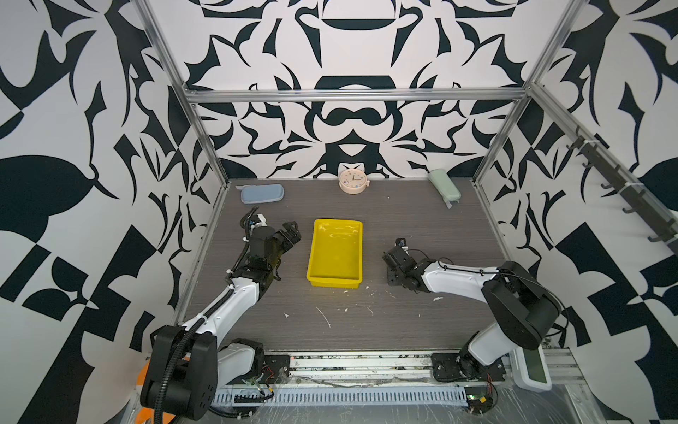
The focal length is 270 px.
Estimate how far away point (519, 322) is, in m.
0.45
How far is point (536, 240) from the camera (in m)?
0.91
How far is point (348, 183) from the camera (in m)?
1.19
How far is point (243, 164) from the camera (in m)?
1.22
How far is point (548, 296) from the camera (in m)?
0.48
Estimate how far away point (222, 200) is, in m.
1.22
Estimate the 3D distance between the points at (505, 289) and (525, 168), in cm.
68.0
